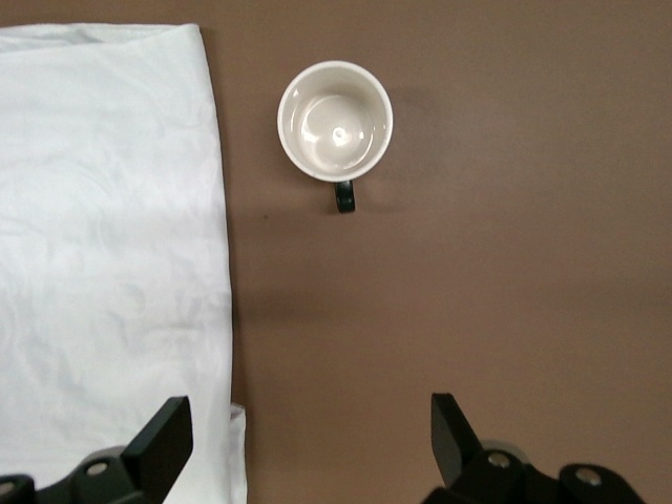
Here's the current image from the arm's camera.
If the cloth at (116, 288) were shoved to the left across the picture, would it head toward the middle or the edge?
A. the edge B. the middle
A
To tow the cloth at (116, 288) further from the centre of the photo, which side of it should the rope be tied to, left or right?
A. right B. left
B
